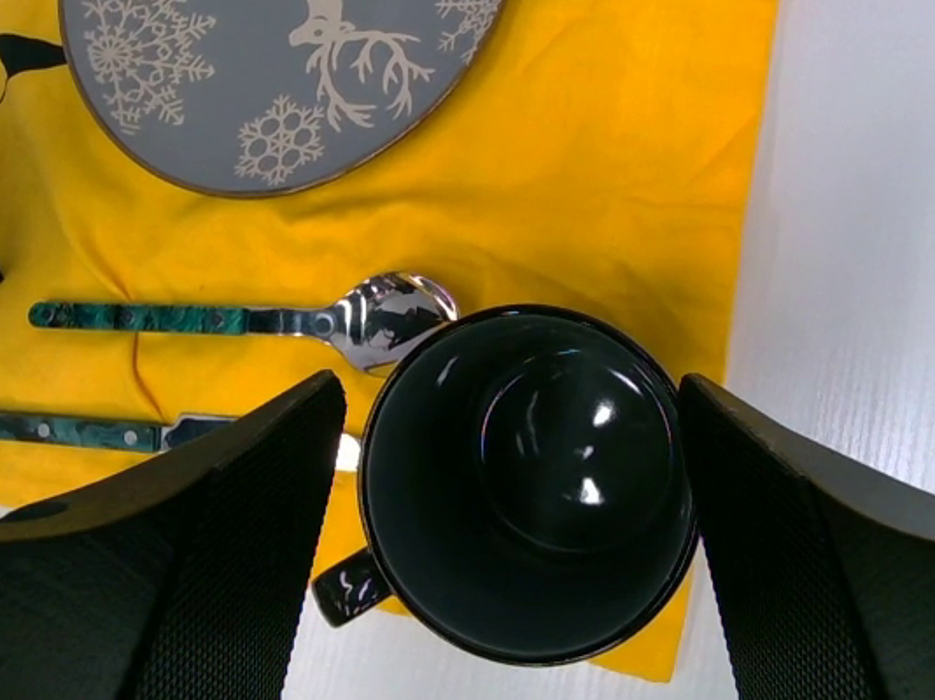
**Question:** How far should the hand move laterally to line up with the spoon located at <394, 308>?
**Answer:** 1.8 inches to the left.

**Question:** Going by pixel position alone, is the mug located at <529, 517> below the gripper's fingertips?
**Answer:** Yes.

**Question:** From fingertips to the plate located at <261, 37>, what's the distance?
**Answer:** About 8.8 inches.

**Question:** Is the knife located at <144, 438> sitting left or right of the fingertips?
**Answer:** Left.

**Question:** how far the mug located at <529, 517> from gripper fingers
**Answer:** About 4.5 inches.

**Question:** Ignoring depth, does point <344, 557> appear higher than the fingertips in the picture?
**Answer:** No.

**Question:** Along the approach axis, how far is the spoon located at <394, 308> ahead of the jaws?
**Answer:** About 3.3 inches.

